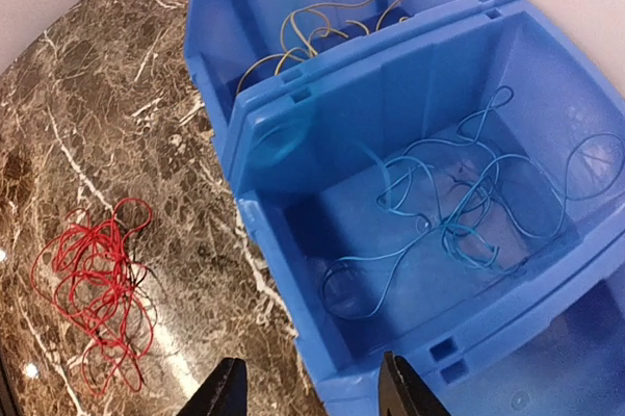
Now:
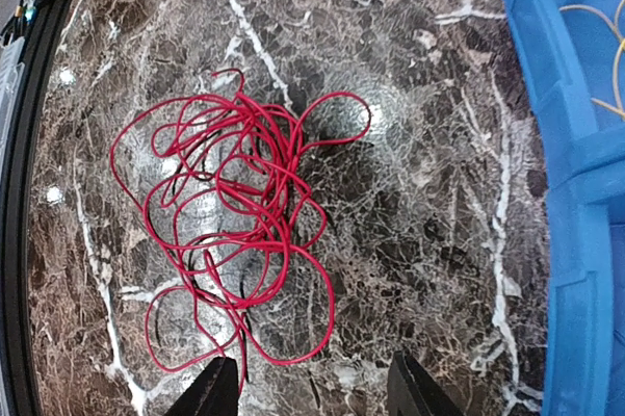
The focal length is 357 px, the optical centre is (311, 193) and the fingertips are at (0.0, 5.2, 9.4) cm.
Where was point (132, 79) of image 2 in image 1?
[34, 235]
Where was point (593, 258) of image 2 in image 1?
[253, 223]
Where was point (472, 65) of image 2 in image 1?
[204, 141]
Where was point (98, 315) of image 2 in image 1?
[60, 386]
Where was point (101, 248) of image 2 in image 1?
[49, 343]
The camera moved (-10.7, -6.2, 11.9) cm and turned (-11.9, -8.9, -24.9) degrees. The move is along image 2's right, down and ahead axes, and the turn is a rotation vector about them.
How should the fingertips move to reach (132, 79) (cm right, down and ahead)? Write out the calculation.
Match in image 1: (34, 235)
Lens distortion: too large to triangulate
Depth by eye ≈ 24.4 cm
Right of the camera ≈ -13.9 cm
Down from the camera ≈ -8.8 cm
Offset = (right, down, depth) - fingertips = (-13.9, -8.8, 24.4) - (0.0, 5.2, 9.4) = (-13.9, -14.0, 15.0) cm
Between the fingers? no
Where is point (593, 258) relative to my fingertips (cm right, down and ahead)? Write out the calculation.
Match in image 1: (253, 223)
Lens distortion: too large to triangulate
Depth by eye ≈ 10.7 cm
Right of the camera ≈ 10.9 cm
Down from the camera ≈ 2.5 cm
Offset = (right, down, depth) - fingertips = (10.9, 2.5, 10.7) - (0.0, 5.2, 9.4) = (10.9, -2.7, 1.3) cm
Between the fingers? no
